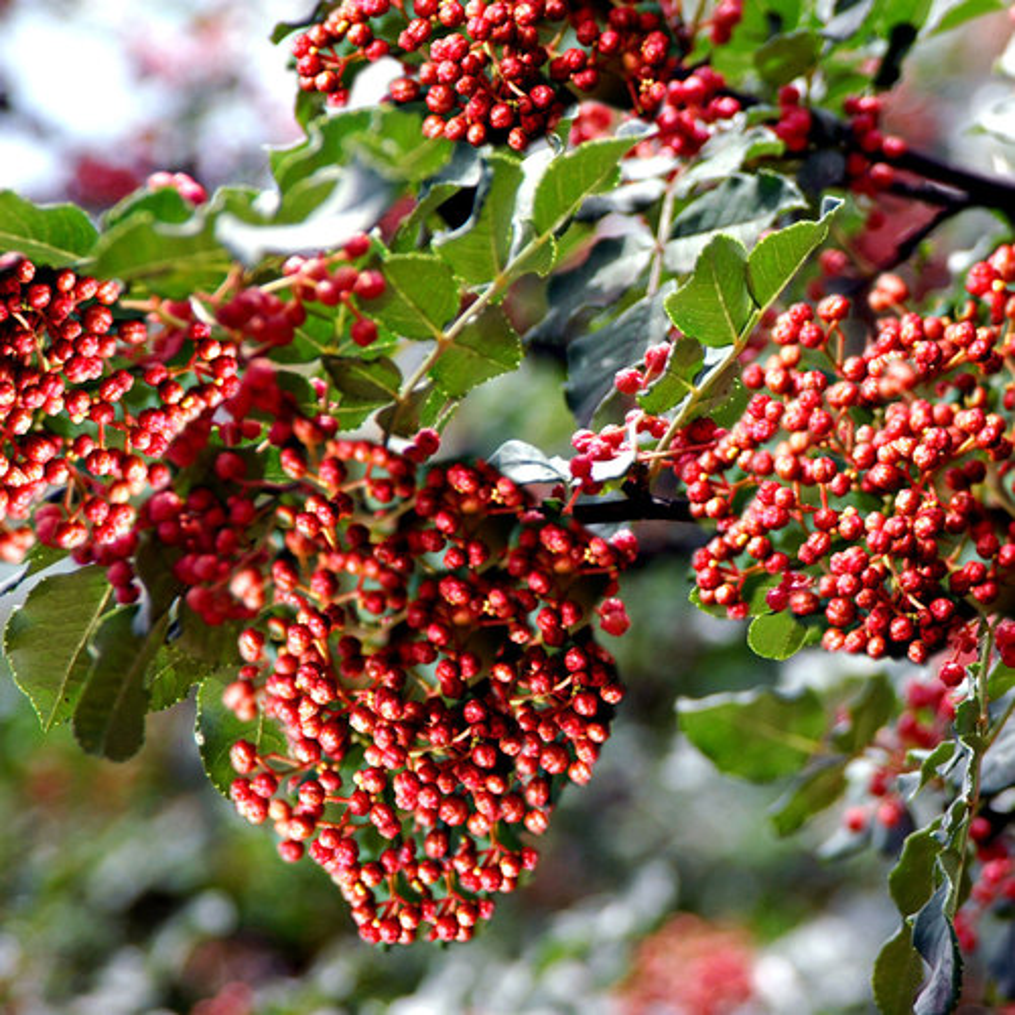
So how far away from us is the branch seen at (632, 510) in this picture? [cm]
40.9 centimeters.
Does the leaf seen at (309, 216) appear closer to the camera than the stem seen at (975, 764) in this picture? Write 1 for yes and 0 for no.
1
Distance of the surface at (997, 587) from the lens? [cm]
39.8 centimeters.
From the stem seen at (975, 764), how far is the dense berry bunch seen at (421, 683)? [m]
0.126 meters.
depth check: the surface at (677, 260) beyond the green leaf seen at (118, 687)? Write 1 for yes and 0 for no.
1
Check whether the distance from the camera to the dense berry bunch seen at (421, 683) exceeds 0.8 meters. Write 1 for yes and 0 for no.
0
